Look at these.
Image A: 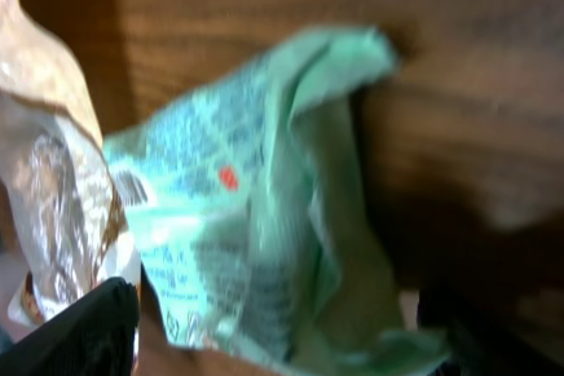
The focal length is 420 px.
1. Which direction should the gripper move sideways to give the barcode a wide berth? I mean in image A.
right
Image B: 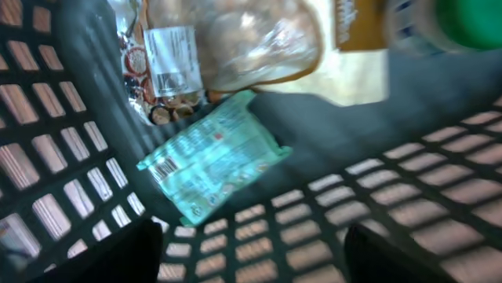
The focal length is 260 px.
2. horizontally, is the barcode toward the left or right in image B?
left
